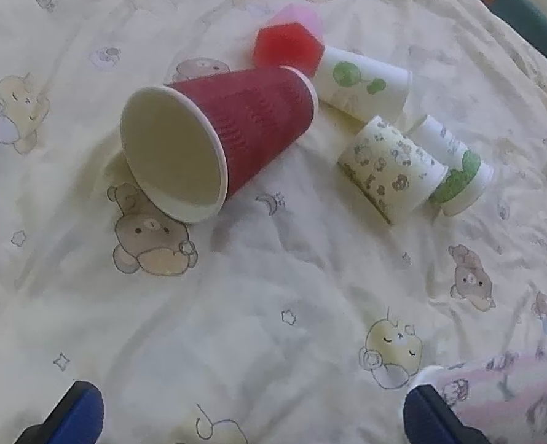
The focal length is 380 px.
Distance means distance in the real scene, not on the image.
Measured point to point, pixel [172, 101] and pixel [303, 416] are eighteen centimetres apart.
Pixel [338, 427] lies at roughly nineteen centimetres from the camera.
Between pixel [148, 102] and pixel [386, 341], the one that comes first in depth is pixel [148, 102].
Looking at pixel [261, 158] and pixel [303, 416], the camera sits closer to pixel [303, 416].
